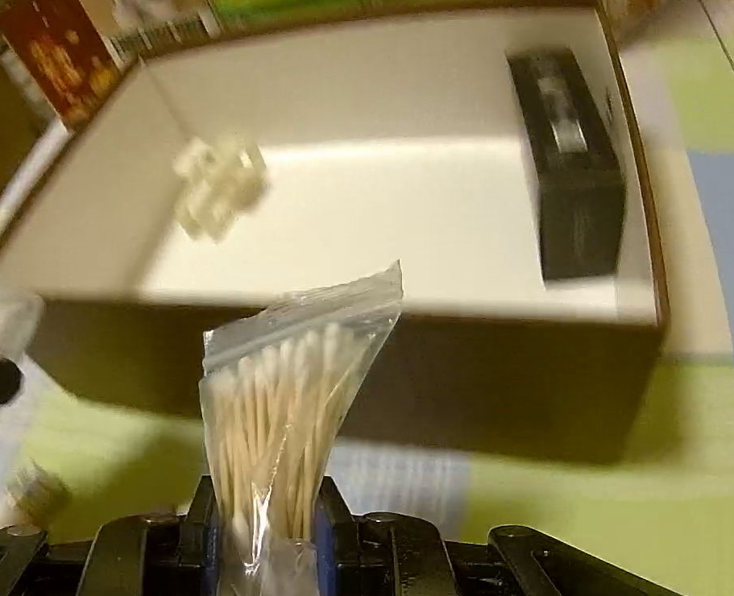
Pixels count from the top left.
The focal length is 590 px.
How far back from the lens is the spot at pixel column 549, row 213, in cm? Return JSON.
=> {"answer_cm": 29.6}
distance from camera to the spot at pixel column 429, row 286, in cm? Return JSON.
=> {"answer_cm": 36.0}
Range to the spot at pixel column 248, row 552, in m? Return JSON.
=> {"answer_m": 0.114}
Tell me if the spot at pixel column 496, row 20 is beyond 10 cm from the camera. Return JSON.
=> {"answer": true}
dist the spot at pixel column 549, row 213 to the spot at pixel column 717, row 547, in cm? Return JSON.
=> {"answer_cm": 18.3}
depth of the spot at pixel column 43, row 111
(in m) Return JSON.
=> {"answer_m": 1.356}
